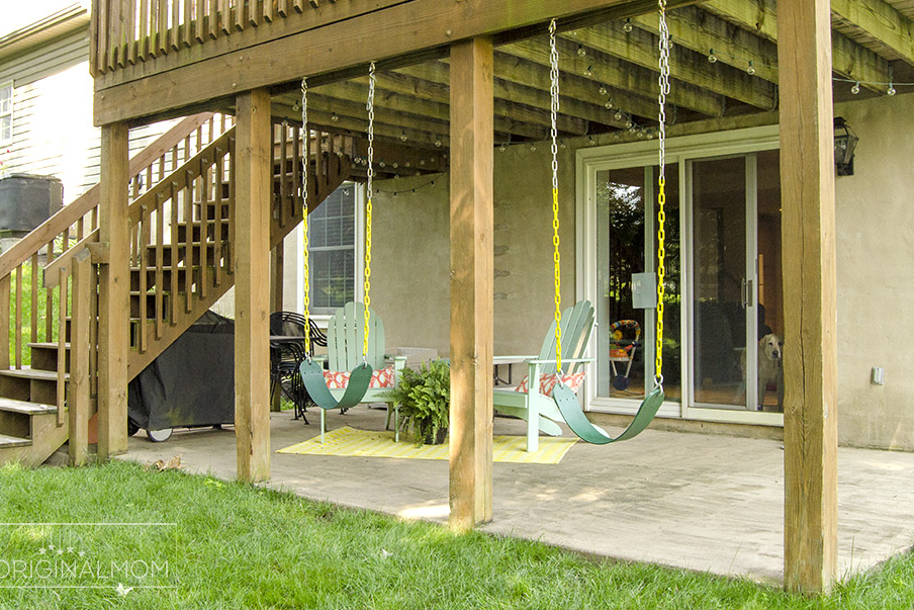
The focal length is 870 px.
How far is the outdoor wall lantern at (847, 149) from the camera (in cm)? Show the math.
Opposite edges: (841, 117), (842, 176)
Real size ≈ 38.6 cm
Apparent size = √((842 − 841)² + (176 − 117)²) = 59 px
Distance from the camera = focal length × real size / apparent size = 870 × 38.6 / 59 = 569.2 cm
